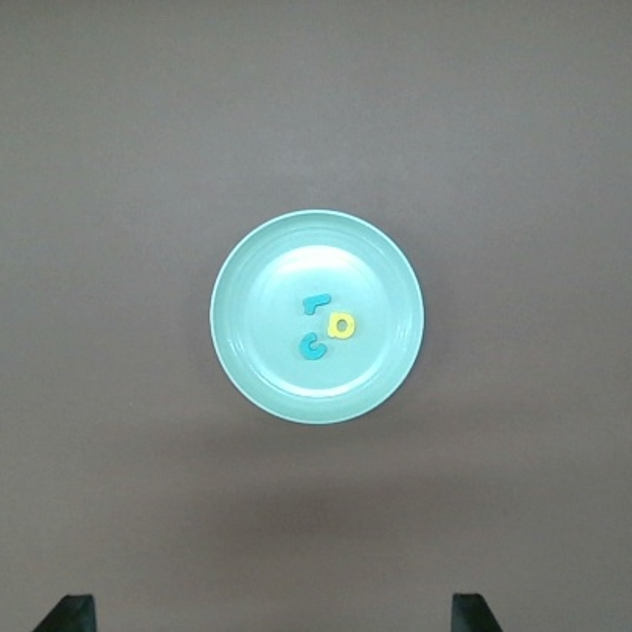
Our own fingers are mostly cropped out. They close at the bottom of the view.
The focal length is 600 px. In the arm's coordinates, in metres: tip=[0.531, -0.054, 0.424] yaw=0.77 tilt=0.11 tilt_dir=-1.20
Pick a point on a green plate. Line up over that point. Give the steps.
Green plate: pixel (317, 298)
Where the gripper would land: (321, 361)
Offset right in the picture ≈ -0.003 m
Offset up in the picture ≈ 0.060 m
Picture right, in the arm's axes = (cos(yaw), sin(yaw)) = (cos(0.77), sin(0.77)) = (0.718, 0.696)
Picture up, in the arm's axes = (-sin(yaw), cos(yaw)) = (-0.696, 0.718)
Move = offset right × picture right + offset up × picture up = -0.003 × (0.718, 0.696) + 0.060 × (-0.696, 0.718) = (-0.044, 0.041) m
New position = tip + move = (0.531, -0.054) + (-0.044, 0.041) = (0.487, -0.013) m
Distance to move = √((-0.044)² + 0.041²) = 0.060 m
Already lined up (within 0.02 m)? 0.060 ≥ 0.02, so no
